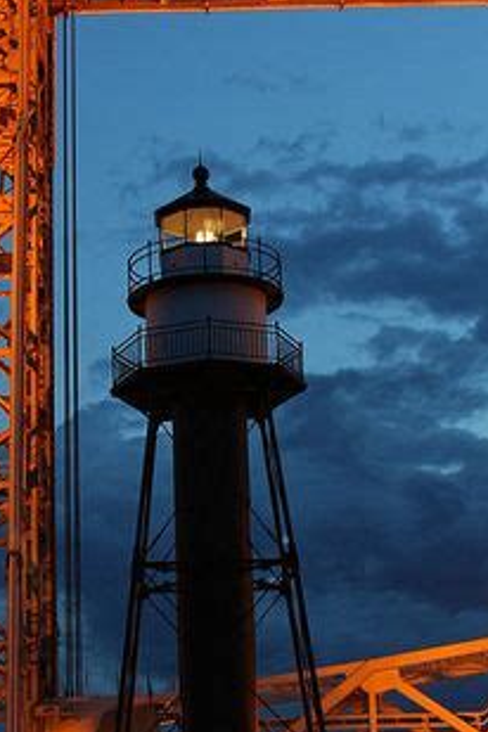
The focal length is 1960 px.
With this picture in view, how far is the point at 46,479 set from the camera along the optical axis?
139ft

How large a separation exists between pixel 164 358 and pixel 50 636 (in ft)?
21.5

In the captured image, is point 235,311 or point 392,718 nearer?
point 235,311

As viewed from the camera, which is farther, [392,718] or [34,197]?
[392,718]

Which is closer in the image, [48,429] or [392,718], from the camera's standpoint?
[48,429]

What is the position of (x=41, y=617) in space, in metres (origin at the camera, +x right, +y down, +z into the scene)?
(-4.21, 5.22, 40.60)

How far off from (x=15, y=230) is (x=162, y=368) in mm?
4055

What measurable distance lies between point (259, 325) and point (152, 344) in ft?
7.33

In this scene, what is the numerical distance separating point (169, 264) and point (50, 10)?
23.8 ft

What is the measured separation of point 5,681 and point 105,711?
654cm

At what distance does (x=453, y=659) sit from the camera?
64153 mm

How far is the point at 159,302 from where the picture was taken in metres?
40.7

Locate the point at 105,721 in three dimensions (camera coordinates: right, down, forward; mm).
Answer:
(-2991, 7670, 42175)

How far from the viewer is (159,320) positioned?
40.6 meters

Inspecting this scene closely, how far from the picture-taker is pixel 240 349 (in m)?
39.9

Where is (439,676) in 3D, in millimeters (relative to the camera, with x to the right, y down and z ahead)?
(6578, 10457, 66268)

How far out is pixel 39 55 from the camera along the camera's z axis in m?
43.3

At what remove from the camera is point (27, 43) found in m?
40.3

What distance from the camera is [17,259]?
1503 inches

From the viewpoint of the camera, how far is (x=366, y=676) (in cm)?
6461

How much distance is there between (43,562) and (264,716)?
31037mm
